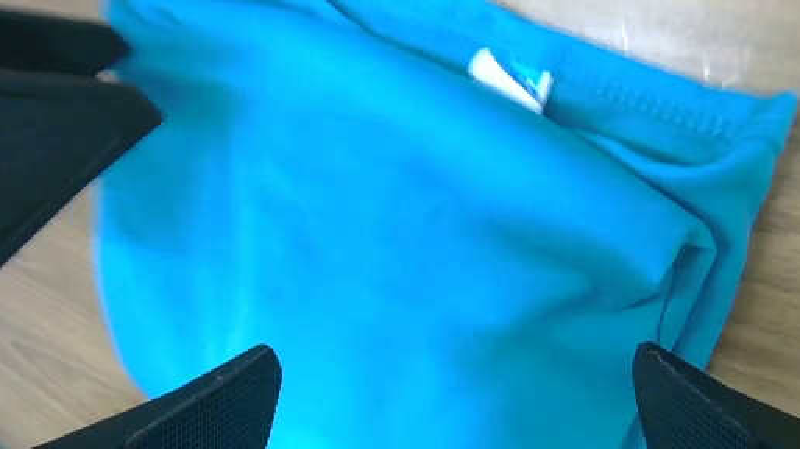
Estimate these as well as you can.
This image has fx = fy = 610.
> If we only count the gripper's forward direction, how far is the cloth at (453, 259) from the fingertips? Roughly is fine. Write numbers in words.
four centimetres
> The distance from the gripper fingertips to the small white label is what? Roughly is fine. Write numbers in words.
eight centimetres
